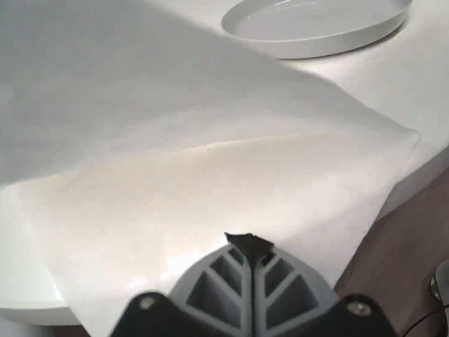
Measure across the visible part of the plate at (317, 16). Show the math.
Physical span ≈ 17.9 cm
Opposite edges: (227, 32), (412, 2)
Apparent span = √((412 - 227)² + (32 - 2)²) = 187 px
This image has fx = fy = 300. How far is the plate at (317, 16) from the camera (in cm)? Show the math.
Depth = focal length × physical span / apparent span = 300 × 17.9 / 187 = 28.7 cm
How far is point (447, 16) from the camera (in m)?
0.249
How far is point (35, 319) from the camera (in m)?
0.133
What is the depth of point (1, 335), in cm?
42.2
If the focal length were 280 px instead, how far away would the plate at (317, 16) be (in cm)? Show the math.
Depth = focal length × physical span / apparent span = 280 × 17.9 / 187 = 26.8 cm
